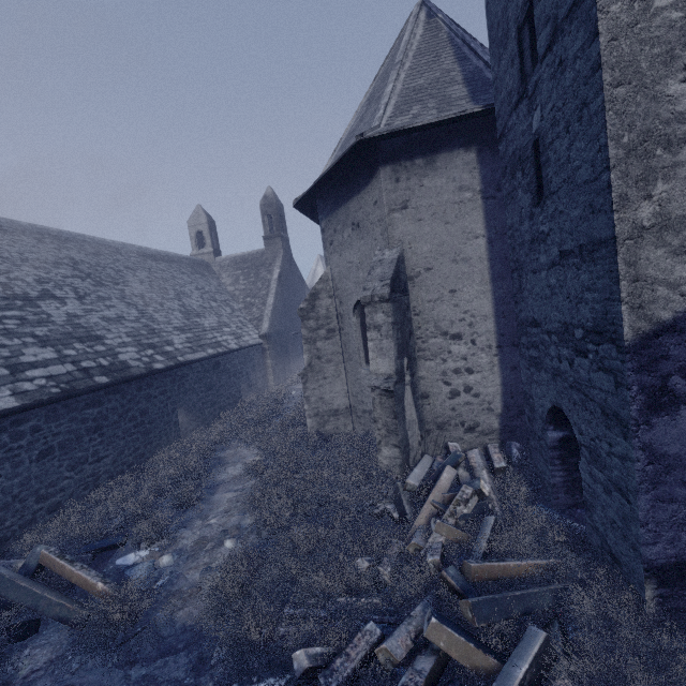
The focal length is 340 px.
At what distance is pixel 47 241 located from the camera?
13805 millimetres

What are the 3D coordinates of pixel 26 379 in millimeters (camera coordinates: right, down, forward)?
(-6922, 808, 7496)

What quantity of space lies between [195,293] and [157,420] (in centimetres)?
950

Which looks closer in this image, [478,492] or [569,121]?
[569,121]

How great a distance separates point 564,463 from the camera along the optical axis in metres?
5.68

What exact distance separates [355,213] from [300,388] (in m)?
11.6

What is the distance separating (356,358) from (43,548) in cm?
743

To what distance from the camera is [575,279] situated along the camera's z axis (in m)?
4.11

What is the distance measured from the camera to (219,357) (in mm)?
14477

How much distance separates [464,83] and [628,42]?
17.1 feet

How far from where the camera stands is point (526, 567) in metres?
4.27

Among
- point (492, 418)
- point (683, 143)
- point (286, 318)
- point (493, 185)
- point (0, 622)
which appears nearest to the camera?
point (683, 143)

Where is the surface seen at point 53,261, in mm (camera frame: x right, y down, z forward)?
(-10712, -3029, 12672)

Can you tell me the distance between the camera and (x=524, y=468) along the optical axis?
6699 mm

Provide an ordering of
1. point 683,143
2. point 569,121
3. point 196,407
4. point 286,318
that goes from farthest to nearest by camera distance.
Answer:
point 286,318 → point 196,407 → point 569,121 → point 683,143

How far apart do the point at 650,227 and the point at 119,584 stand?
8.30m

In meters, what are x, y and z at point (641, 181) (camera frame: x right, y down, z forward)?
(2.74, -1.48, 3.15)

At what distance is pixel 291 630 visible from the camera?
3877mm

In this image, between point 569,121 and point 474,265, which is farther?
point 474,265

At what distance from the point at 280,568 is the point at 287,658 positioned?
1.31 metres

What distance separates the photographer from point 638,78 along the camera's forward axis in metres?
3.08

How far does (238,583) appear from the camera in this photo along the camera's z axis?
487cm

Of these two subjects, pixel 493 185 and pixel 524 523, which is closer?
pixel 524 523
